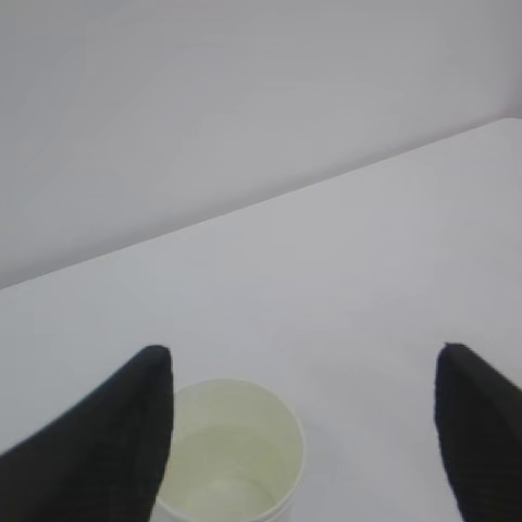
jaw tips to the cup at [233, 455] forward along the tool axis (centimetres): 12
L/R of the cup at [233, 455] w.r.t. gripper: left
